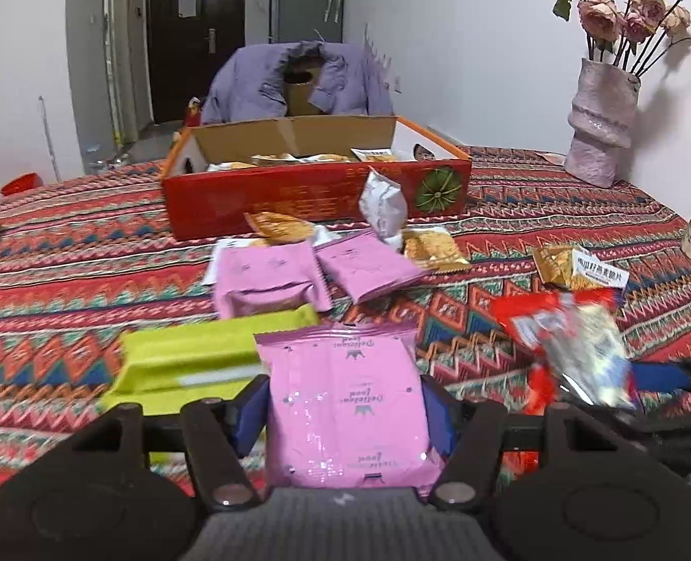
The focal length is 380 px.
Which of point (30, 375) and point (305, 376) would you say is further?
point (30, 375)

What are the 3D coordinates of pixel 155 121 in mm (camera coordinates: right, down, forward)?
(-2348, -1980, 4006)

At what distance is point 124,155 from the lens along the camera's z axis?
9.103 ft

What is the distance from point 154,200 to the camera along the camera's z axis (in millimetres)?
449

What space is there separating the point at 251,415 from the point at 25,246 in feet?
1.487

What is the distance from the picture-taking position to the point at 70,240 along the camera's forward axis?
367mm

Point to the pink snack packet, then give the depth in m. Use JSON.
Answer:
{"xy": [344, 399], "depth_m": 0.133}

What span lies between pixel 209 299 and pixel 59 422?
15.4 cm

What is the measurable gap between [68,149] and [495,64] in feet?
8.773

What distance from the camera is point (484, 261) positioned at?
1.167 feet

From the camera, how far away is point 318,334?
0.522 feet

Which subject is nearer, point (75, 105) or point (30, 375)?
point (30, 375)

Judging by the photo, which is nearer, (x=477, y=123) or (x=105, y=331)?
(x=105, y=331)

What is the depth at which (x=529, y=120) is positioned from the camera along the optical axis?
0.942 metres

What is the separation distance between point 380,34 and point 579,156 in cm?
172.8

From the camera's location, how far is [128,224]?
0.395 meters

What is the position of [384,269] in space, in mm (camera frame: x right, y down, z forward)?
(31, -9, 297)

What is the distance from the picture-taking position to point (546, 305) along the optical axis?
22.2 cm

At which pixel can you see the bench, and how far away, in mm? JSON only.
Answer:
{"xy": [69, 276], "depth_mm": 311}
